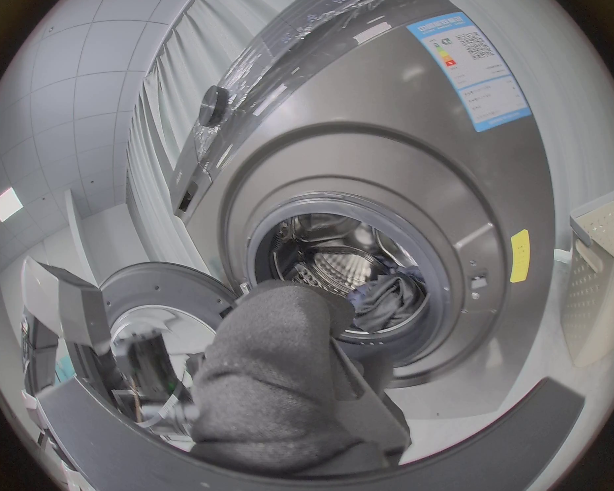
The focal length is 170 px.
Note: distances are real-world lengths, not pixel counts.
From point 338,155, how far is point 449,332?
250mm

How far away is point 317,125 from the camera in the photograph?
0.472ft

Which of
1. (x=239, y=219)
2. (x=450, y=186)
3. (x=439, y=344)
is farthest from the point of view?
(x=239, y=219)

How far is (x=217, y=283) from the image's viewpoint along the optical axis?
32.8 centimetres

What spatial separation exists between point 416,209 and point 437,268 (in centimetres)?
6.4

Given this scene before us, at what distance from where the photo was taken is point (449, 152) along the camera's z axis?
0.102 metres

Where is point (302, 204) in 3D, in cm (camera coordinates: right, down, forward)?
(-0.5, -4.7, 19.0)

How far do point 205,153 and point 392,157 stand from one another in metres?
0.253

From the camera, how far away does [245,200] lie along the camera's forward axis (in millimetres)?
242

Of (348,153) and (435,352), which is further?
(435,352)

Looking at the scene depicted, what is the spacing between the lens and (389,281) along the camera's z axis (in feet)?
0.983

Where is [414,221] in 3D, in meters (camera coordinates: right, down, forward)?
(0.102, -0.023, 0.145)

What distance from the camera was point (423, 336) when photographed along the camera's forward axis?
188 mm

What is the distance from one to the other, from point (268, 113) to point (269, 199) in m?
0.105

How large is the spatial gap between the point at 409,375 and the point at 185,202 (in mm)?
554

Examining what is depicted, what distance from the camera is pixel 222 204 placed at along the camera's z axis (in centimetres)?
26.0

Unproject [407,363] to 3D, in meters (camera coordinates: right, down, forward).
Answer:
(0.162, 0.191, 0.217)

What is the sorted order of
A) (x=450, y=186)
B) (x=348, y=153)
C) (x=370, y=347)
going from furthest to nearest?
(x=370, y=347) > (x=348, y=153) > (x=450, y=186)

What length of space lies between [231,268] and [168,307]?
0.155 m

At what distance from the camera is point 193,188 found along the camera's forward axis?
0.281 m

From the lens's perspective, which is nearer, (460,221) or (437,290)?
(460,221)

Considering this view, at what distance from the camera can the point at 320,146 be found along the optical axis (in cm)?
15.7
